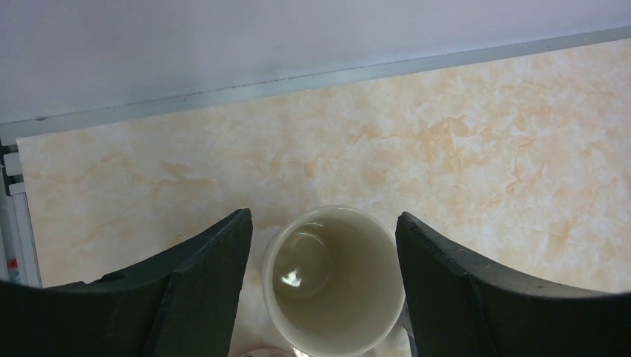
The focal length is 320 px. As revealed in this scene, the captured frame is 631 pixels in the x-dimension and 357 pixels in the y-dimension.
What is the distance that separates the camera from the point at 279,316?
19.3cm

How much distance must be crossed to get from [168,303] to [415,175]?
0.344 meters

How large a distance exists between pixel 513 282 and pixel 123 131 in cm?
34.6

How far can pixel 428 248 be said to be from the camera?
10.4 centimetres

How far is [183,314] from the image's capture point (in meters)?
0.078

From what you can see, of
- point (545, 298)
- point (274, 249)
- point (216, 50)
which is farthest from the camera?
point (216, 50)

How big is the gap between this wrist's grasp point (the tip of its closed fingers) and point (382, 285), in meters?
0.097

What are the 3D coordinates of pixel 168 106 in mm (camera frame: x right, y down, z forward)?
(-158, -75, 332)

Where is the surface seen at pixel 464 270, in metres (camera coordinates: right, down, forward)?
(0.037, 0.024, 0.082)

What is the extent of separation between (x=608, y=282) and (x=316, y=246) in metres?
0.399

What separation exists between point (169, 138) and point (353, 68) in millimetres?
224

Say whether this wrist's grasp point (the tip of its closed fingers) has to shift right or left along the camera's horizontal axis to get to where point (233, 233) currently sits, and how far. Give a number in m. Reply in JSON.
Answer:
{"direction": "left", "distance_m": 0.032}

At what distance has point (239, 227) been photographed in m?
0.127

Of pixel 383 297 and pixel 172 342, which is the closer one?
pixel 172 342

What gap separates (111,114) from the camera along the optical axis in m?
0.320

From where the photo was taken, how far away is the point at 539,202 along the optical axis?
16.35 inches

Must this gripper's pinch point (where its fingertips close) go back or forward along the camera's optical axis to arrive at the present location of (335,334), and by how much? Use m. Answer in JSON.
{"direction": "forward", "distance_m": 0.064}

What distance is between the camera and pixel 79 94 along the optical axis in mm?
291

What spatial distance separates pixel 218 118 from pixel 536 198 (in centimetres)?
40.6

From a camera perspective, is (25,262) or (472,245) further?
(472,245)

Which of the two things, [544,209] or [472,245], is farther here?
[544,209]

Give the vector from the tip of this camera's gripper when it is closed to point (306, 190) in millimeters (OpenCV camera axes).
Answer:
(-15, -7, 197)

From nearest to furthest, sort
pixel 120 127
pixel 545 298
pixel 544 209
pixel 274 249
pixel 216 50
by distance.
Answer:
pixel 545 298
pixel 274 249
pixel 216 50
pixel 120 127
pixel 544 209

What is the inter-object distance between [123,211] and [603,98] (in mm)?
653

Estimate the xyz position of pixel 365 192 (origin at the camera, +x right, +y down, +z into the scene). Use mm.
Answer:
(50, 15, 362)

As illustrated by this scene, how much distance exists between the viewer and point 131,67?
27.6 centimetres

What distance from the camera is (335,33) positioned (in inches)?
12.37
